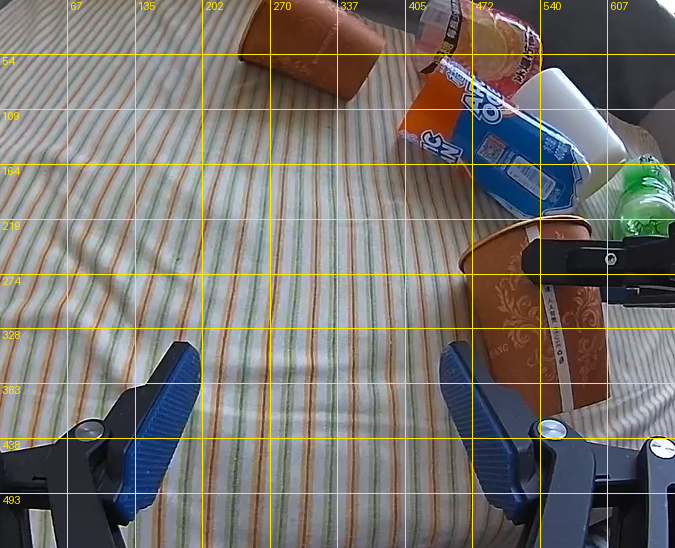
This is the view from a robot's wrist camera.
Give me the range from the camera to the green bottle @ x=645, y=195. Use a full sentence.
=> The distance between the camera and the green bottle @ x=645, y=195 comes out to 10.2 inches.
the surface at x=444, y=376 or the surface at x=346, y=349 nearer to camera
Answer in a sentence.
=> In the depth comparison of the surface at x=444, y=376 and the surface at x=346, y=349, the closer one is the surface at x=444, y=376.
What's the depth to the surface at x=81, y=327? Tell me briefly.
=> The surface at x=81, y=327 sits 5.8 inches from the camera.
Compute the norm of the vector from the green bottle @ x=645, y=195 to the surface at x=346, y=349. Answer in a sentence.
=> The 3D distance between the green bottle @ x=645, y=195 and the surface at x=346, y=349 comes to 10.7 inches.
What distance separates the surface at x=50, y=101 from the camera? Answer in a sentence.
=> The surface at x=50, y=101 has a depth from the camera of 7.7 inches.
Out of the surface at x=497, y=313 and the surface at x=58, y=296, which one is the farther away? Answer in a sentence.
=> Measured from the camera, the farther of the surface at x=497, y=313 and the surface at x=58, y=296 is the surface at x=497, y=313.
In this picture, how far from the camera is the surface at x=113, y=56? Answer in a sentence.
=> From where the picture was taken, the surface at x=113, y=56 is about 9.0 inches away.
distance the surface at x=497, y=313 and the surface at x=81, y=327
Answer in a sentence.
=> The 3D distance between the surface at x=497, y=313 and the surface at x=81, y=327 comes to 7.0 inches.
